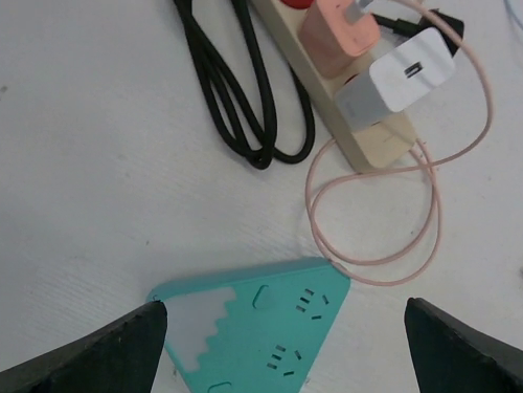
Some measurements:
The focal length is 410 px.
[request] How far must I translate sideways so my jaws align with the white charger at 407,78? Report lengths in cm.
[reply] 6.5 cm right.
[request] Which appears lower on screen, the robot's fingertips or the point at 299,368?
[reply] The point at 299,368.
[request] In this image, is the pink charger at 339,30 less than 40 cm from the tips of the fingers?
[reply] Yes.
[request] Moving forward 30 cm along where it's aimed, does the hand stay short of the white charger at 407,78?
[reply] No.
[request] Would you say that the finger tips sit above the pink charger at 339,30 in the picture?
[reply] No.
